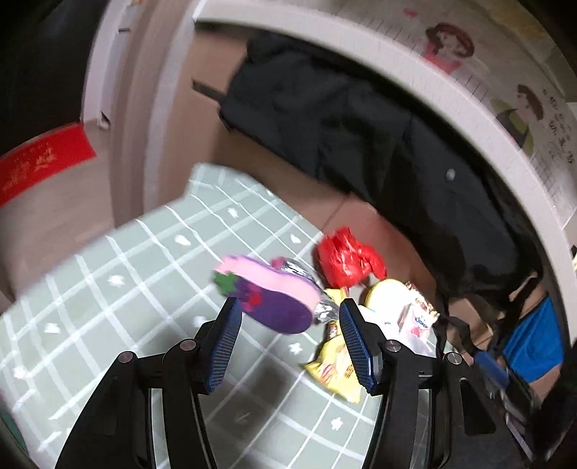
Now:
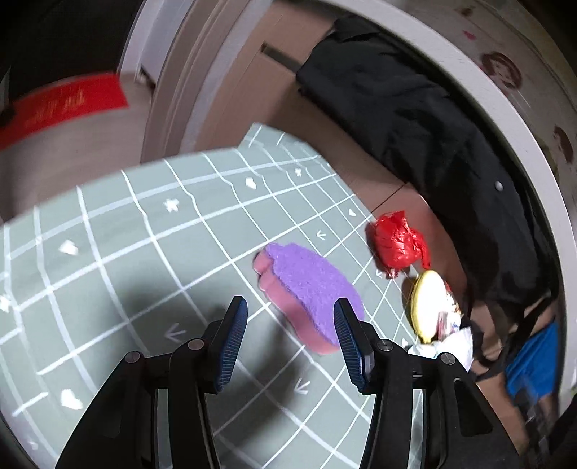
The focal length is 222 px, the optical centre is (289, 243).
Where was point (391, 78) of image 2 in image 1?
[309, 89]
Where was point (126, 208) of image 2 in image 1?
[84, 289]
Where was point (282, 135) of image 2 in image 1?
[222, 171]
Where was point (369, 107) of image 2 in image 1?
[292, 126]
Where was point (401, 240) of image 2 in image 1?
[342, 261]
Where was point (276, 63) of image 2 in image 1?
[207, 97]
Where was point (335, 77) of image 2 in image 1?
[255, 104]
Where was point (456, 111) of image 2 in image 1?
[387, 104]
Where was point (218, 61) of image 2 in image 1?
[157, 107]
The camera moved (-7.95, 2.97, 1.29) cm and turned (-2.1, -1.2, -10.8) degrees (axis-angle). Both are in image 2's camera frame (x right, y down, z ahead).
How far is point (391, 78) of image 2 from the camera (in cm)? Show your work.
Same point in image 1: (309, 89)
Lens distortion: too large to triangulate
Depth by eye ≈ 24.6 cm
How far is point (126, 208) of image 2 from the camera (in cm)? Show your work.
Same point in image 1: (84, 289)
Lens distortion: too large to triangulate
Depth by eye ≈ 14.5 cm
